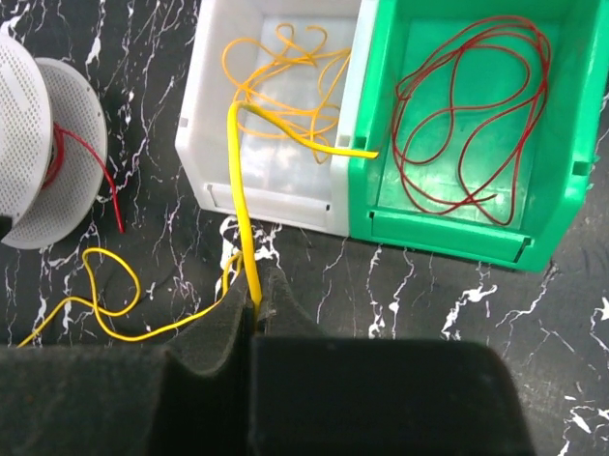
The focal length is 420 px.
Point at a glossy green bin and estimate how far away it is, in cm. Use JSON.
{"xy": [420, 16], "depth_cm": 30.1}
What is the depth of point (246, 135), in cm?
35.3
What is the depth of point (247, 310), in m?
0.100
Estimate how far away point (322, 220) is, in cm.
29.3
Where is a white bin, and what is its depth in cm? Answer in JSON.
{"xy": [241, 16], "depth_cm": 31.4}
